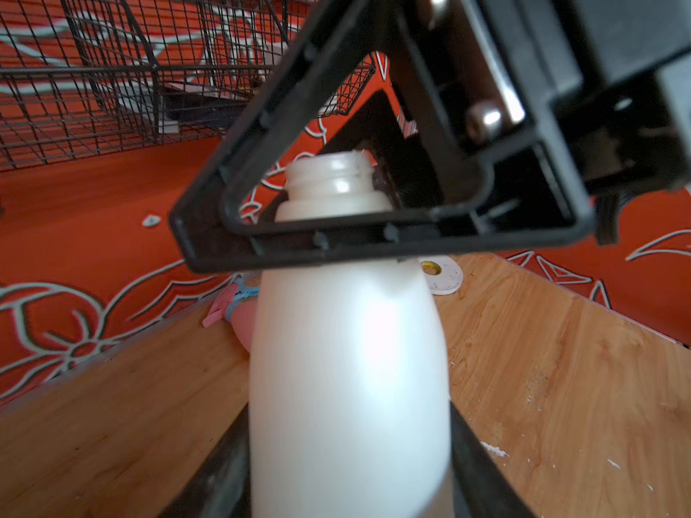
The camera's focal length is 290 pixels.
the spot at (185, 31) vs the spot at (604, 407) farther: spot at (604, 407)
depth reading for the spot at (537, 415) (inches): 14.3
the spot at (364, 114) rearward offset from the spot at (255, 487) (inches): 1.8
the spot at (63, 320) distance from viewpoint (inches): 14.0
